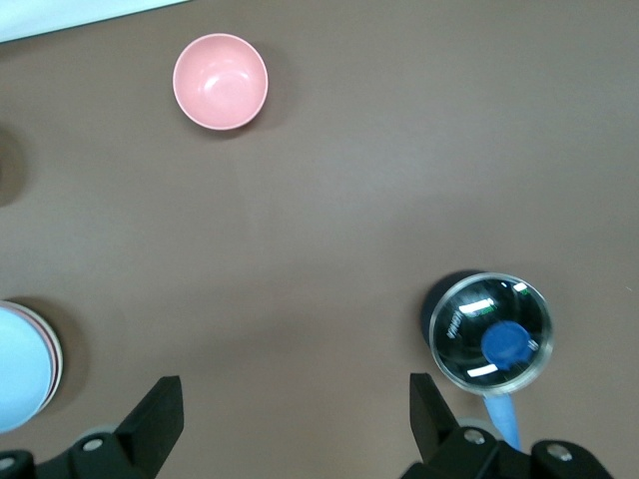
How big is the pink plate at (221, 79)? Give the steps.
Actual size ≈ 13.8 cm
Edges: (220, 34), (220, 129)
Size in the image = 129 − 34 = 95 px
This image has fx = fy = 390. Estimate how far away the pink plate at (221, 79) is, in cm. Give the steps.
Depth = focal length × actual size ÷ size in the image = 390 × 13.8 ÷ 95 = 56.7 cm
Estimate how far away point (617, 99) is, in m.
0.607
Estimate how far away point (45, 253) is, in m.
0.634
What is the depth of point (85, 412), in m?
0.653
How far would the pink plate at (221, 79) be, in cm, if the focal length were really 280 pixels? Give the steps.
Depth = focal length × actual size ÷ size in the image = 280 × 13.8 ÷ 95 = 40.7 cm
